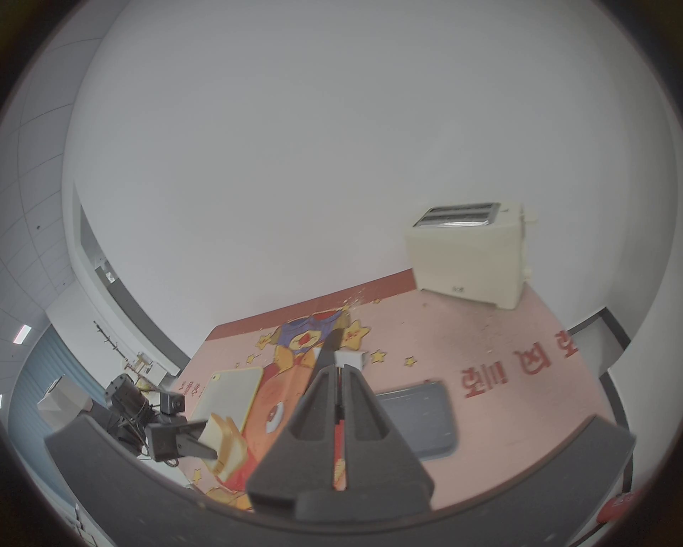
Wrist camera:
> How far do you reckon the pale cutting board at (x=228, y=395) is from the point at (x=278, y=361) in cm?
17.5 centimetres
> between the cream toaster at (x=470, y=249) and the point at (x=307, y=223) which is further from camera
the point at (x=307, y=223)
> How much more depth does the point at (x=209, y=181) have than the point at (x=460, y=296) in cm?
11.4 centimetres
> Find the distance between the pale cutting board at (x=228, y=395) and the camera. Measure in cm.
39.5 centimetres
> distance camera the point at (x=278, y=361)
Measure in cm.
44.1 centimetres
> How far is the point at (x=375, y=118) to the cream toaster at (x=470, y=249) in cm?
33.3 centimetres
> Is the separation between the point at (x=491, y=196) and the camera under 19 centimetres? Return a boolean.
false
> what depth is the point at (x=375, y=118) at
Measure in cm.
32.5 centimetres
